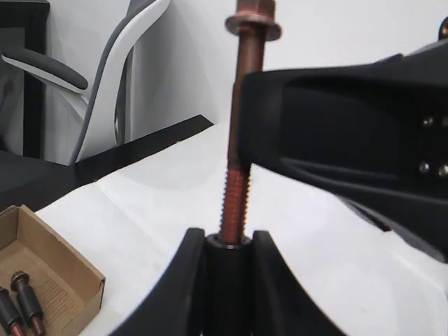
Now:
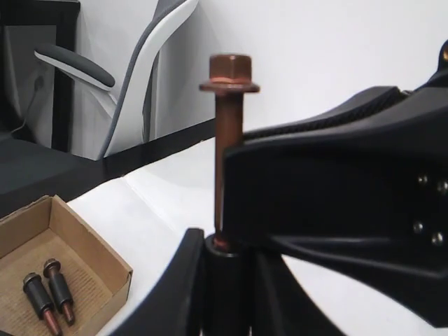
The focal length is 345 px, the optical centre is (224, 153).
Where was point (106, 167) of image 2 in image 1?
[77, 173]
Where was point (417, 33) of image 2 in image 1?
[387, 30]
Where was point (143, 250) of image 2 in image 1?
[117, 257]
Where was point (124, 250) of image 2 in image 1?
[97, 258]
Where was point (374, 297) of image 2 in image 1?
[354, 292]
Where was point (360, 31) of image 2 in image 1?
[332, 28]
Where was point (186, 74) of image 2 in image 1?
[161, 75]
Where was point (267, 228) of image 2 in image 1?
moved
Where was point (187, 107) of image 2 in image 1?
[164, 108]
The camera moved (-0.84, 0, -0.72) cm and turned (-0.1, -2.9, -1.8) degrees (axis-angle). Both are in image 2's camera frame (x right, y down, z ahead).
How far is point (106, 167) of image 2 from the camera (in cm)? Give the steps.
Match in image 1: (77, 173)
Lens distortion: small
Without the rotation = (77, 173) rotated by (0.1, 2.9, 1.8) degrees = (97, 168)
Parallax in x = 97 - 106 = -9 px, too small to triangulate
Depth by eye ≈ 47.9 cm
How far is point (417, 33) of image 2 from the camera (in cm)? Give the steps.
Match in image 1: (387, 30)
Lens distortion: small
Without the rotation = (387, 30) rotated by (0.1, 2.9, 1.8) degrees = (413, 32)
Parallax in x = 413 - 417 = -4 px, too small to triangulate
Depth by eye ≈ 42.0 cm
